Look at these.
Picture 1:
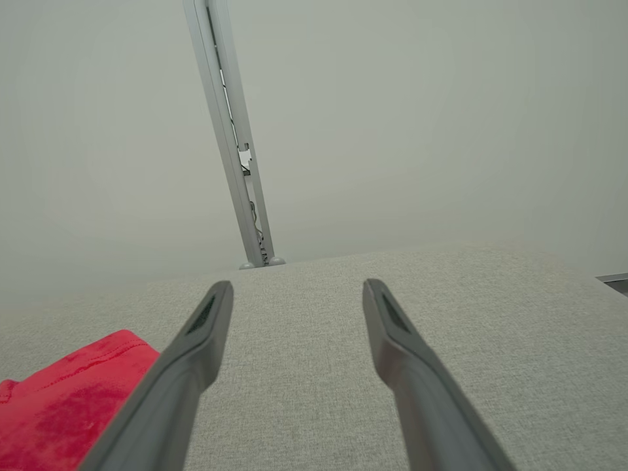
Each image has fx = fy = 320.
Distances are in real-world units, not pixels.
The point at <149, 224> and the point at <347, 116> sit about 0.473 m from each other.
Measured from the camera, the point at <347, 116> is 0.657 m away.
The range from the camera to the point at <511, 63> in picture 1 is 0.640 m.
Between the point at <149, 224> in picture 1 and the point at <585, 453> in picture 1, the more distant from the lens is the point at <149, 224> in picture 1.
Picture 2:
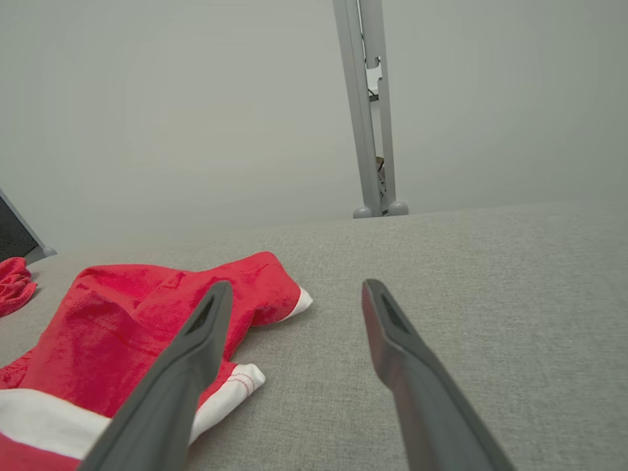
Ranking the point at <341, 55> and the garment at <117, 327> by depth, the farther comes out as the point at <341, 55>.
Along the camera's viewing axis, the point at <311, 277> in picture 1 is 0.403 m out.
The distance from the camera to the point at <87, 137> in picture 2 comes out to 0.692 m.
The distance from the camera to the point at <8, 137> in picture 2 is 0.721 m.
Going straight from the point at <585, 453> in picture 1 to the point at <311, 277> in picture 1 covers 0.287 m.
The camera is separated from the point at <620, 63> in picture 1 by 0.647 m.
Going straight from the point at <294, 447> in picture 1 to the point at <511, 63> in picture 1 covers 0.745 m.
